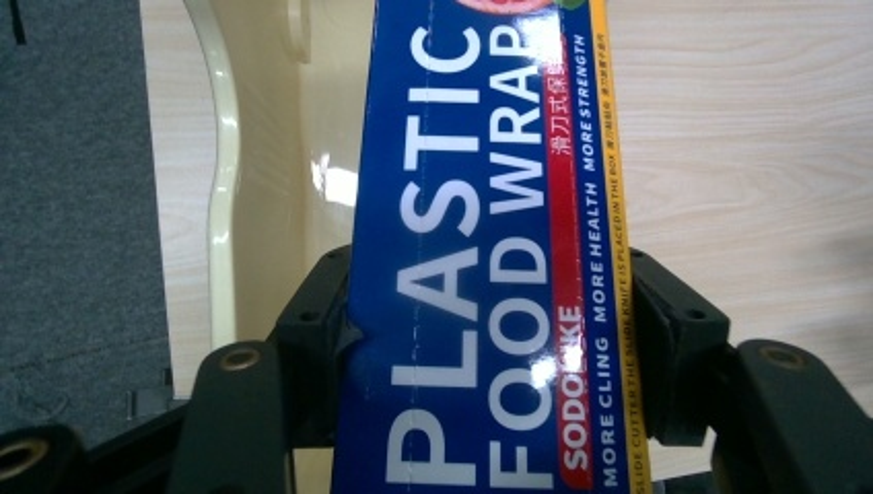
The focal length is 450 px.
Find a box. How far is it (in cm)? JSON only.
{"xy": [493, 396], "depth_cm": 7.8}
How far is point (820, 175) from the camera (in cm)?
40.6
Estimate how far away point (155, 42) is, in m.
0.329
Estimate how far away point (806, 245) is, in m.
0.404
